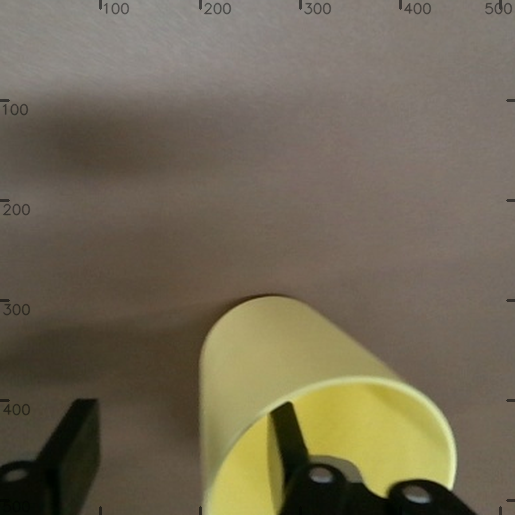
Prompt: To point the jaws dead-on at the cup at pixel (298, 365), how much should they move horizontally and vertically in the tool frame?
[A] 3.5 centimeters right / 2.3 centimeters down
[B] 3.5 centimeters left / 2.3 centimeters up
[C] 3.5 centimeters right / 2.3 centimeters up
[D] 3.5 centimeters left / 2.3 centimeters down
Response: C

